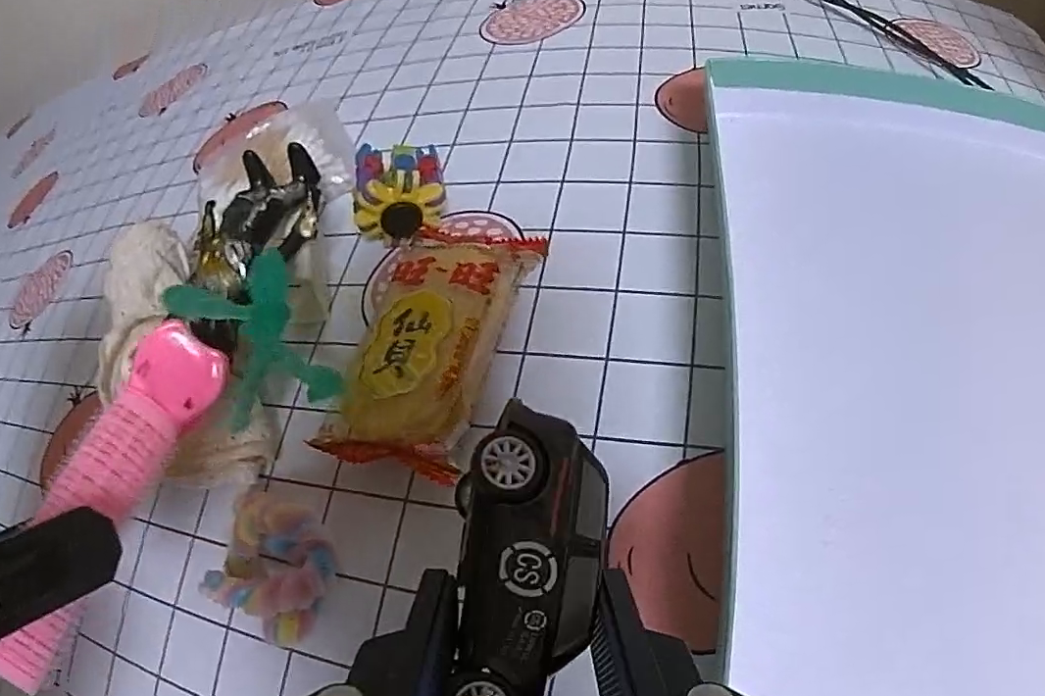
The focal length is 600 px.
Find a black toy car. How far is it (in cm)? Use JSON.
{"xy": [534, 492], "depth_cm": 10.7}
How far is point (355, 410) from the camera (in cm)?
19.0
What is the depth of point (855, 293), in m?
0.191
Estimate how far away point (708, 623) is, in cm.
16.3
